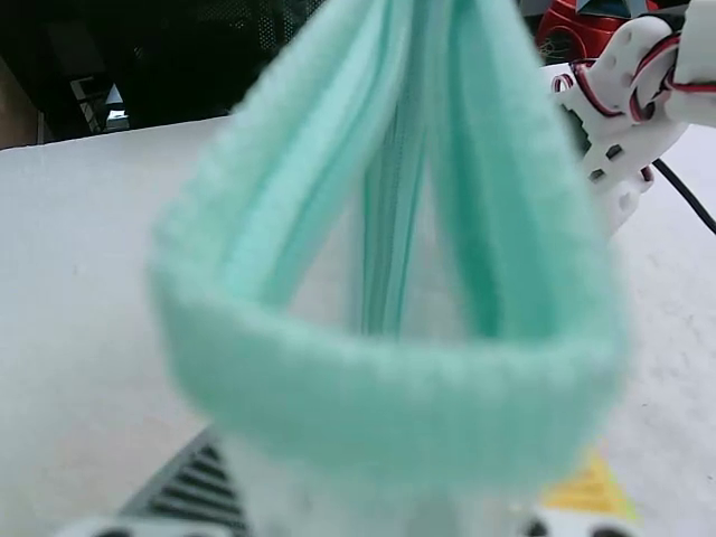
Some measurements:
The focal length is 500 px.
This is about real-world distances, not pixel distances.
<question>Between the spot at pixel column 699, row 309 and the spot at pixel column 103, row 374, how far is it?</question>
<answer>Straight line: 34.0 centimetres.</answer>
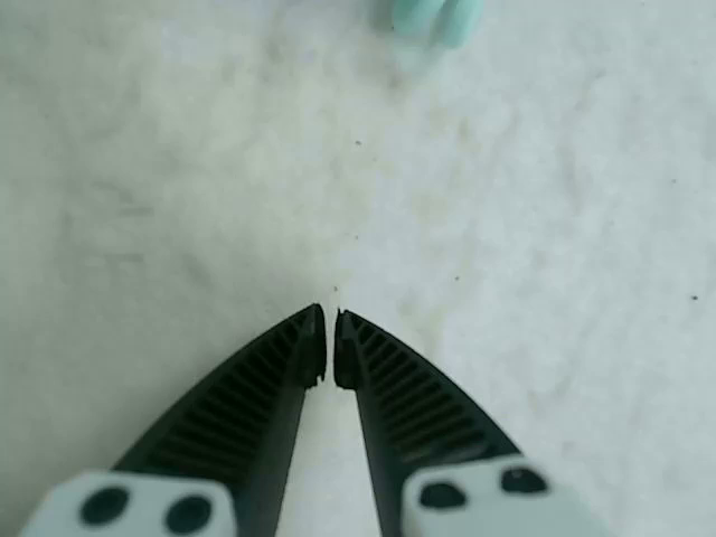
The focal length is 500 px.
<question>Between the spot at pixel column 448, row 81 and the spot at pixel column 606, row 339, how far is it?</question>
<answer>Straight line: 11.4 centimetres.</answer>
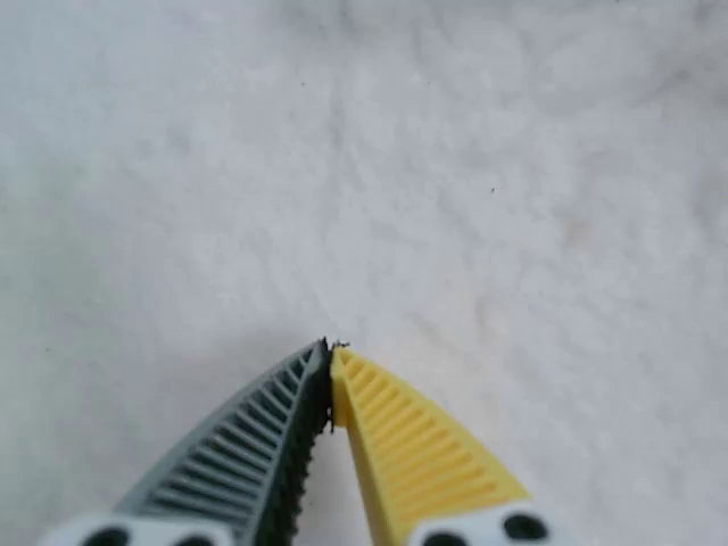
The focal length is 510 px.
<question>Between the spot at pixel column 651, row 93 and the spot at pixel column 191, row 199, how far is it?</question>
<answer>Straight line: 13.9 centimetres.</answer>
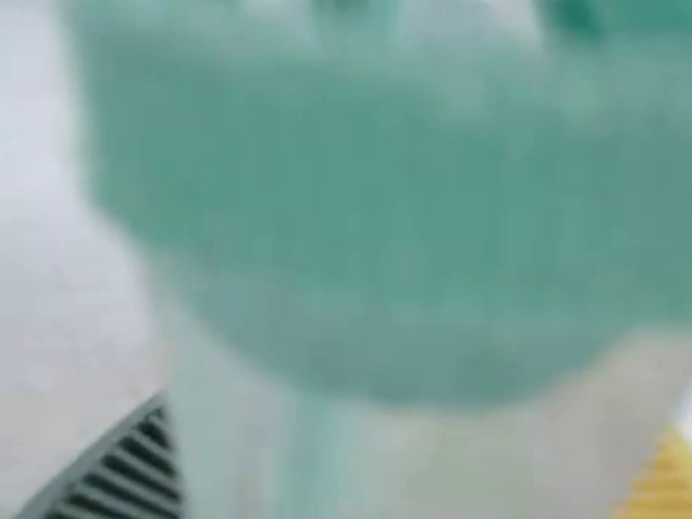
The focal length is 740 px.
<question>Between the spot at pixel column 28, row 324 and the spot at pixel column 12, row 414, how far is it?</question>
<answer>Straight line: 3.5 centimetres.</answer>
